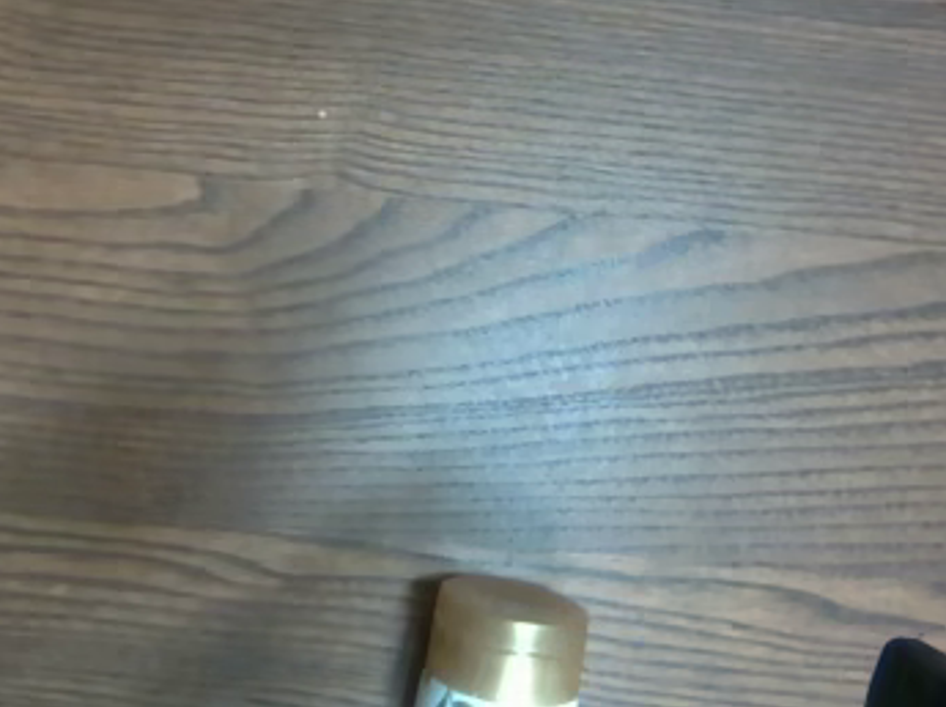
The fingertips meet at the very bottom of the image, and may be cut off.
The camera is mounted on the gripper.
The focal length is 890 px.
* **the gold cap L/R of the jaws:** Right.
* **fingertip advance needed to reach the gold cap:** 13.0 centimeters.
